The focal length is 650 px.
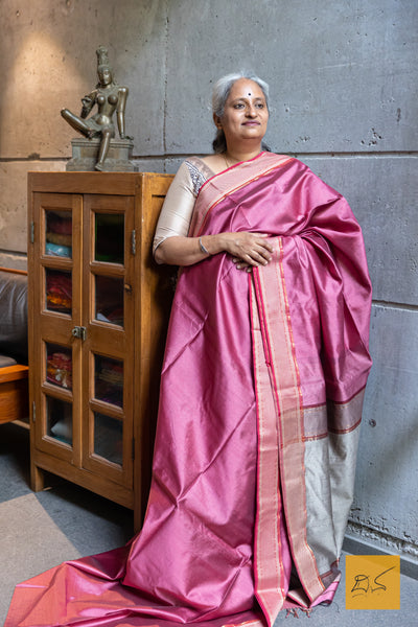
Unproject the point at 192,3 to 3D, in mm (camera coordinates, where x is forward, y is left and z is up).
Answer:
(2879, 72, 1368)

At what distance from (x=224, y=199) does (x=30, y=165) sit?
6.78ft

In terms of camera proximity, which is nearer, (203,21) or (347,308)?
(347,308)

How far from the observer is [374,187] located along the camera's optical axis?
93.9 inches

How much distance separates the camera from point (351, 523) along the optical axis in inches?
102

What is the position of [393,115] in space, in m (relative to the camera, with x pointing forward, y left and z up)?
(2.30, -0.65, 0.70)

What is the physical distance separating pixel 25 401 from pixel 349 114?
2040 mm

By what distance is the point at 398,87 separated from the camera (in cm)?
228

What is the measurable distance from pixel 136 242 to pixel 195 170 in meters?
0.34

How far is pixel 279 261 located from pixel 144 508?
3.67ft

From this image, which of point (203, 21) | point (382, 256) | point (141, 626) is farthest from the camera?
point (203, 21)

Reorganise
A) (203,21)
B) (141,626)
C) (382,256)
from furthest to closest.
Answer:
1. (203,21)
2. (382,256)
3. (141,626)

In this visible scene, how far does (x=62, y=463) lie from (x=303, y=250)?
147 centimetres

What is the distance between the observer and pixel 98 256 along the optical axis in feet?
8.54

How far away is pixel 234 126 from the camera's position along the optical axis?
7.39 ft

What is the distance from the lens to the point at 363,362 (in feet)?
7.60

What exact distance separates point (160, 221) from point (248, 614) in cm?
135

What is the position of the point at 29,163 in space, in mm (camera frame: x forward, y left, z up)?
(3883, 1067, 893)

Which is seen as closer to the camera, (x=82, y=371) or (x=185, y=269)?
(x=185, y=269)

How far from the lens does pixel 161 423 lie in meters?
2.21

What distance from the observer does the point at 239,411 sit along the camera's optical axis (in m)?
2.12

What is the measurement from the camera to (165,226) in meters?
2.30
